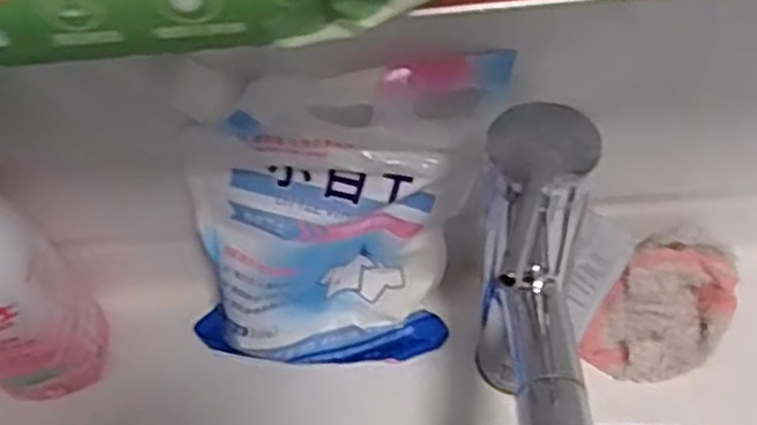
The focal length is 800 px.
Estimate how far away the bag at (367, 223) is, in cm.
43.1
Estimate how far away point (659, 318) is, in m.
0.450
